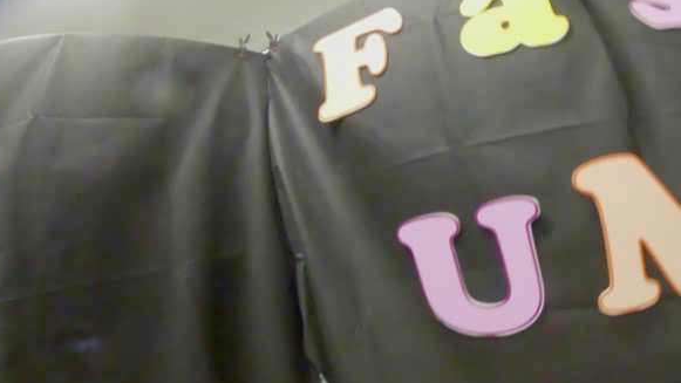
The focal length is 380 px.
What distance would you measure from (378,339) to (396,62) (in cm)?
80.3

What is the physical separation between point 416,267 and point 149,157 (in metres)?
0.736

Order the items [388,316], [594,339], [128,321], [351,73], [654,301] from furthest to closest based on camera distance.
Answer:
[351,73]
[388,316]
[128,321]
[594,339]
[654,301]

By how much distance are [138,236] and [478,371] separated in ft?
2.822

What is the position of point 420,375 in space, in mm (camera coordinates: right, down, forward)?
(178, 508, 816)

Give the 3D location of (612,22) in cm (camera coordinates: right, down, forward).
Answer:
(51.3, -46.8, 60.4)

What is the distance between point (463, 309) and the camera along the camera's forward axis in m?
0.774

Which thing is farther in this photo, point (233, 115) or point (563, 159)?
point (233, 115)

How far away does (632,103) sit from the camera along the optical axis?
1.888ft

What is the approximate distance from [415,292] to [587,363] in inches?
17.27

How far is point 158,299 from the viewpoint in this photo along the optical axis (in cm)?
76.0

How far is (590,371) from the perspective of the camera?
0.565 m

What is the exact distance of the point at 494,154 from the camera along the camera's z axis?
2.459 ft

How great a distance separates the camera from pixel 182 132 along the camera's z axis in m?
0.971

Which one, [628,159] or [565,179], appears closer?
[628,159]

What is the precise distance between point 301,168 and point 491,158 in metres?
0.535

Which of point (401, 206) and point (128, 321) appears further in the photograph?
point (401, 206)

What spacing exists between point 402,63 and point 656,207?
69.1cm

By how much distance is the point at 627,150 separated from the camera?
0.574 m

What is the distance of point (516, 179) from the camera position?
2.340 ft

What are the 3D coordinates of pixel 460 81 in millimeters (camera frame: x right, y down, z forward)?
(246, -296, 816)

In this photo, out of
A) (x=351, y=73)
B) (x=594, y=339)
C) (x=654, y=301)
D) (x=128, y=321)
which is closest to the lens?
(x=654, y=301)

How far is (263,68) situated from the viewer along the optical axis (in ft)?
4.006
